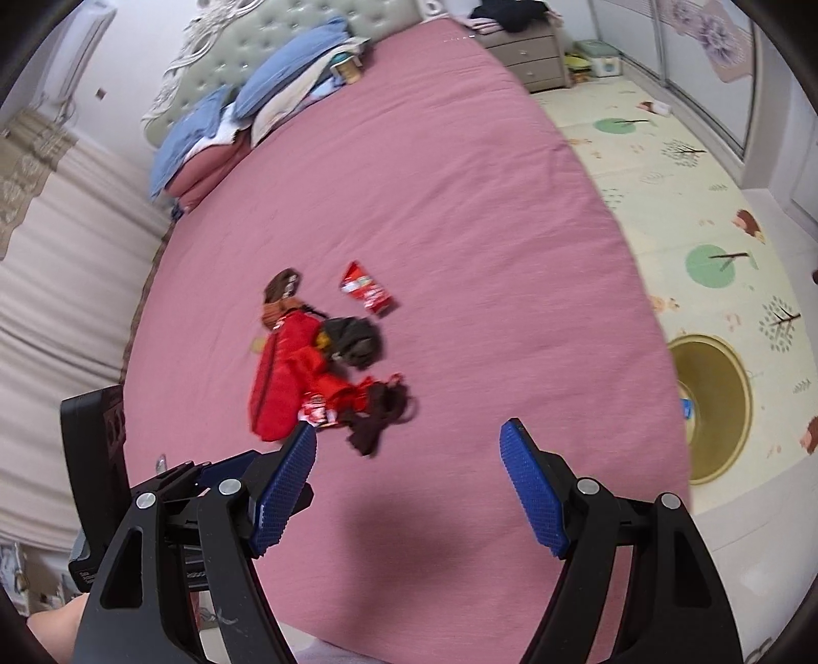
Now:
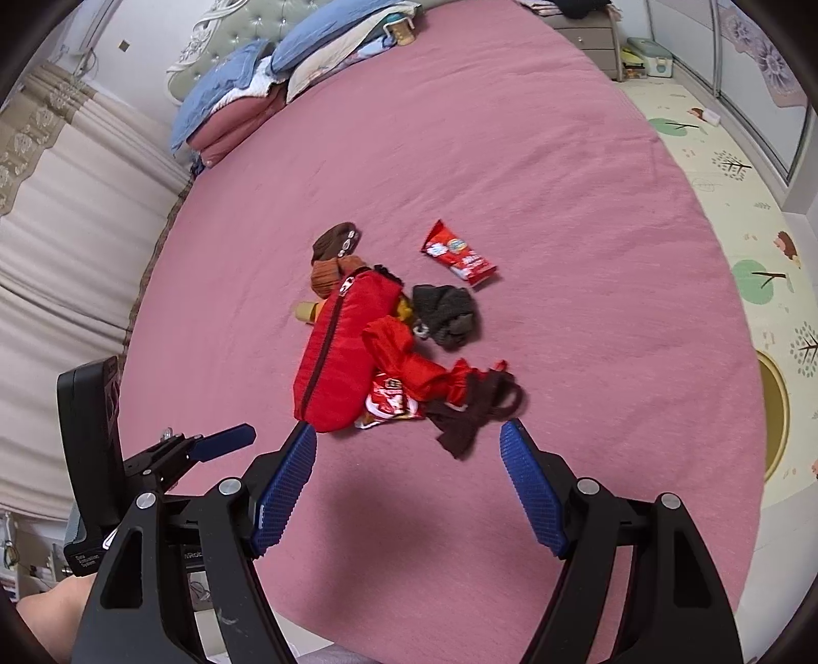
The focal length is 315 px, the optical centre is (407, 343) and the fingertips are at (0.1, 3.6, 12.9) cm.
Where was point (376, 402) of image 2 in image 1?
[306, 414]
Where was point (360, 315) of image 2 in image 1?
[290, 346]
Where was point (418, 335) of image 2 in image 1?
[337, 359]
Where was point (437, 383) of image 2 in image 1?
[344, 396]
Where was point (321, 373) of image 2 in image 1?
[267, 394]
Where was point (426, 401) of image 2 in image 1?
[340, 411]
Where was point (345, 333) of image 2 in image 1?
[282, 361]
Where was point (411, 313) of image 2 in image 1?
[330, 342]
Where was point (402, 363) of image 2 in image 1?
[316, 382]
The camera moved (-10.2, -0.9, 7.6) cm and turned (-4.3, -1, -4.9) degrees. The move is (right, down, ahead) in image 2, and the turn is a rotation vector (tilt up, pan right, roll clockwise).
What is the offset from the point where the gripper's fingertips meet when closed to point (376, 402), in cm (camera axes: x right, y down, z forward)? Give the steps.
Same point in image 1: (306, 414)
Lens distortion: too large to triangulate
Estimated depth ≈ 32.8 cm
Right of the camera ≈ -3.3 cm
Down from the camera ≈ 6.3 cm
From the fingertips = (right, down, depth) - fingertips = (-3.3, 6.3, 32.8) - (0.1, 3.6, 12.9) = (-3.4, 2.7, 19.9) cm
Would closing now pinch that exact spot? no
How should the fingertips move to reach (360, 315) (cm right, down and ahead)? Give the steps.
Same point in image 1: (290, 346)
Lens distortion: too large to triangulate
Estimated depth ≈ 33.3 cm
Right of the camera = (x - centre x) × depth / focal length = (360 - 407) × 33.3 / 315 = -5.0 cm
Down from the camera = (y - centre y) × depth / focal length = (315 - 343) × 33.3 / 315 = -3.0 cm
From the fingertips = (right, down, depth) - fingertips = (-5.0, -3.0, 33.3) - (0.1, 3.6, 12.9) = (-5.1, -6.6, 20.4) cm
Would closing now pinch that exact spot? no
